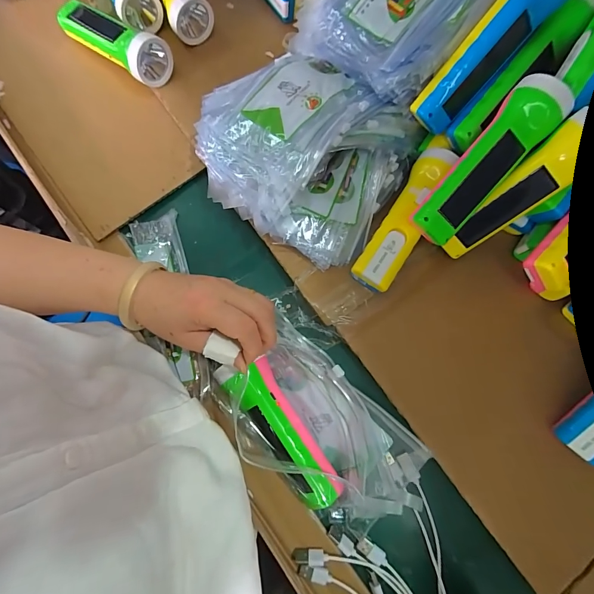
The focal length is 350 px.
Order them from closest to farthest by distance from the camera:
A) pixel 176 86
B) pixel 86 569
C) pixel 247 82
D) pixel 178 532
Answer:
pixel 86 569, pixel 178 532, pixel 247 82, pixel 176 86

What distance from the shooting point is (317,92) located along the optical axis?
0.352 m

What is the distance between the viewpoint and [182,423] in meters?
0.293

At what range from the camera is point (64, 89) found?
49.0cm

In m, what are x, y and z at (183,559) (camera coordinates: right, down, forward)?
(-0.084, 0.194, 0.256)

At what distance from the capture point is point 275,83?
37.2 centimetres

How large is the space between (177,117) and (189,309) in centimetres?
35.1

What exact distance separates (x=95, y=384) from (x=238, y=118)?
0.975 feet

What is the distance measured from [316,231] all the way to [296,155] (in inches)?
3.04

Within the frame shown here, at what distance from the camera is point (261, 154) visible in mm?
356

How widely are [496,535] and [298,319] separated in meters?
0.280

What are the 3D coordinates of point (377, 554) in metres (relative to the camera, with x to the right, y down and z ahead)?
(0.079, 0.251, 0.339)

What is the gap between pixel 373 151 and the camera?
1.218 feet

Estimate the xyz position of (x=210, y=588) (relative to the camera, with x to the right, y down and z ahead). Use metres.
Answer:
(-0.070, 0.234, 0.278)

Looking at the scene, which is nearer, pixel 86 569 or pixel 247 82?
pixel 86 569

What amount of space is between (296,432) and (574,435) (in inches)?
10.19

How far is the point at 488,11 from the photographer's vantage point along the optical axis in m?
0.309

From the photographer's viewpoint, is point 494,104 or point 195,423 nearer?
point 195,423

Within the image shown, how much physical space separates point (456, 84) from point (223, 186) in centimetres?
24.7

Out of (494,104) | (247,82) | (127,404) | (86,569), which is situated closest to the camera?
(86,569)

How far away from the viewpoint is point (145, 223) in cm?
42.3

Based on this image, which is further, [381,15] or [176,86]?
[176,86]

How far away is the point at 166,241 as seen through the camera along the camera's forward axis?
42.6cm
